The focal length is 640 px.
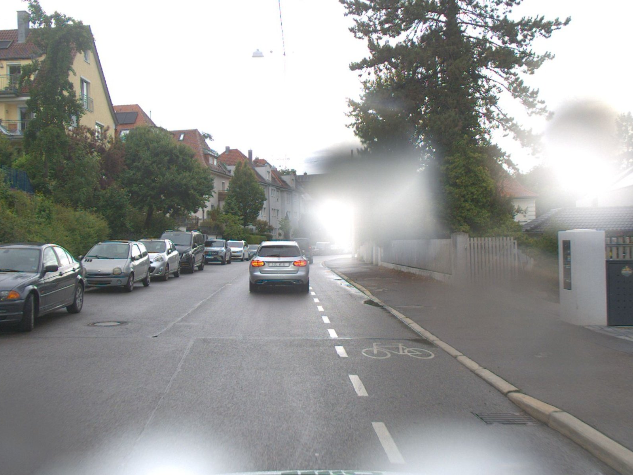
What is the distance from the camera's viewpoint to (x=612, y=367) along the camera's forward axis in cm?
737

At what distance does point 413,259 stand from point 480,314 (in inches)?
479

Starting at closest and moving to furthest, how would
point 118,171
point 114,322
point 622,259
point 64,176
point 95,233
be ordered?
point 622,259 < point 114,322 < point 95,233 < point 64,176 < point 118,171

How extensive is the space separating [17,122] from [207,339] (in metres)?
39.4

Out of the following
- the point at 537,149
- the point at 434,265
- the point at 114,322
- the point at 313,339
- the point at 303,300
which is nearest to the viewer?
the point at 313,339

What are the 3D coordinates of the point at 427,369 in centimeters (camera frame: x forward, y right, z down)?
(787, 136, 154)

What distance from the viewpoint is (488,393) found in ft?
22.0

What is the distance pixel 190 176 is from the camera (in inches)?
1713

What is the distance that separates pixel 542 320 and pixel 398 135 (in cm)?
1248

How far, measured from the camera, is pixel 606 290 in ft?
35.1

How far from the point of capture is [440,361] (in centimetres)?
842

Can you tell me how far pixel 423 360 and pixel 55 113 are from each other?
27147 mm

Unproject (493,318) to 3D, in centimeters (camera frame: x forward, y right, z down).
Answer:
(1190, 326, 143)

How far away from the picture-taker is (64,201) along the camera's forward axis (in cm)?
3038

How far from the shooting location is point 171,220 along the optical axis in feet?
163

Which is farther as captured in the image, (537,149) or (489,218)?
(537,149)

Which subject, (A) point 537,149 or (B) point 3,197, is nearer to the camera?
(B) point 3,197

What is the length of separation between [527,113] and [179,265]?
15240mm

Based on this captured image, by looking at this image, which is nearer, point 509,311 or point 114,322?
point 114,322

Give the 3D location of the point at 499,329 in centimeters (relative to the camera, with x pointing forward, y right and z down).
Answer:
(1055, 298, 144)

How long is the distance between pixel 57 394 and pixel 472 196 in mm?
17638

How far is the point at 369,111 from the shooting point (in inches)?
1091

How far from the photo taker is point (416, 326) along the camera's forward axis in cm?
1154
